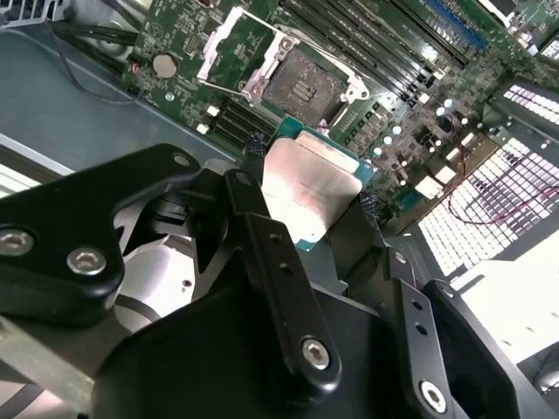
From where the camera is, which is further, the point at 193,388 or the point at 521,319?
the point at 521,319

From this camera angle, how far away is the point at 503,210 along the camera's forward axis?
0.262 metres

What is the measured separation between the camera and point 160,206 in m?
0.099

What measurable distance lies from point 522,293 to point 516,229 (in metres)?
0.303

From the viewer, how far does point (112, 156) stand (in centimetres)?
23.0

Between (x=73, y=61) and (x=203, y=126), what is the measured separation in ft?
0.405

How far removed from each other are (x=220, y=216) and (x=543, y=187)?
0.812ft

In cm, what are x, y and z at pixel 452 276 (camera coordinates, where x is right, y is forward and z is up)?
(13.8, 27.4, -5.4)

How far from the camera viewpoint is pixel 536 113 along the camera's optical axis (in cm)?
25.7

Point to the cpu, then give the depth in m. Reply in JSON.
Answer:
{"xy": [310, 187], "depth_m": 0.145}

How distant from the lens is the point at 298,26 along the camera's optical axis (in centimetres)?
28.4

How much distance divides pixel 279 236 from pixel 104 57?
1.032 ft

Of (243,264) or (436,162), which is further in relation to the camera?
(436,162)

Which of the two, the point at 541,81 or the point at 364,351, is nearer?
the point at 364,351

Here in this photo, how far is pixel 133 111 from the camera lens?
0.300 m

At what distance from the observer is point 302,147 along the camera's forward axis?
136mm

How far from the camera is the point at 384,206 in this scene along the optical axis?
0.376 metres

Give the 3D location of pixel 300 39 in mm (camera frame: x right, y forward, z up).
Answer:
(18, 288, 141)
